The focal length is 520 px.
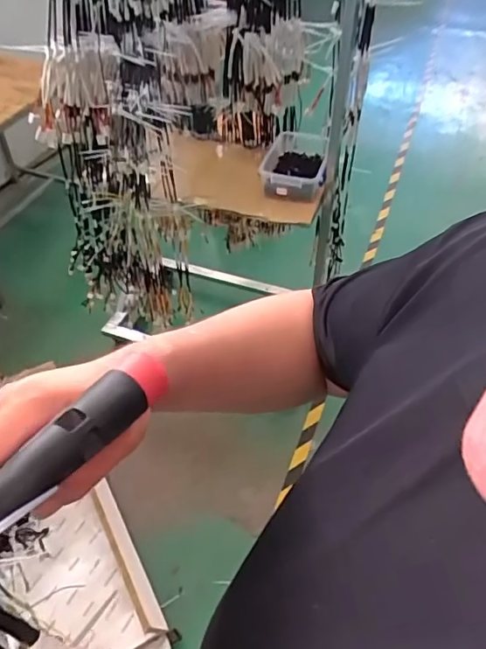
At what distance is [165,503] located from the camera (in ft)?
4.969

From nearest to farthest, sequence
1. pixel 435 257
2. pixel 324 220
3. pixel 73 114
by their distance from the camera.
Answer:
pixel 435 257 < pixel 73 114 < pixel 324 220

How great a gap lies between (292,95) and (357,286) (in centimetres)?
130.3

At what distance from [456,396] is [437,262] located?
0.344 ft

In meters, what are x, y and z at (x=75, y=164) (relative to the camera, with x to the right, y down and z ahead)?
(-0.465, -0.443, 1.442)

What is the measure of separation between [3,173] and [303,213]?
1.793 meters

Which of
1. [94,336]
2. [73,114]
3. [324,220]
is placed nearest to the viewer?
[73,114]

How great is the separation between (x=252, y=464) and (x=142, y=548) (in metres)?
0.402

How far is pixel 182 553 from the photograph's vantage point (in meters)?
1.483

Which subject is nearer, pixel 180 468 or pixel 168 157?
pixel 168 157

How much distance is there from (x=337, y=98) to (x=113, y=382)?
1.307m

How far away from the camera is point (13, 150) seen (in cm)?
236.4

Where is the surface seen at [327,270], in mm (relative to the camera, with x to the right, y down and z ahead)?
(292, -186, 1800)

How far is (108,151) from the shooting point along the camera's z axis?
4.442 feet

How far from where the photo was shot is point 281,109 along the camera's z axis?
155.4cm

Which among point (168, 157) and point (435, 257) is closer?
point (435, 257)

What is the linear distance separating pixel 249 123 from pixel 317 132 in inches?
8.53

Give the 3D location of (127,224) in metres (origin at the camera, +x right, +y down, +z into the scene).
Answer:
(-0.337, -0.291, 1.509)

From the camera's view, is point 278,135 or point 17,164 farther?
point 17,164

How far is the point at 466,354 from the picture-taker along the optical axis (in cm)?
27.1

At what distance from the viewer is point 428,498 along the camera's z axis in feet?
0.822

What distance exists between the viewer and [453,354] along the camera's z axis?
279 millimetres

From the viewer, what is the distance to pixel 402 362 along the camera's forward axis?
0.314 metres
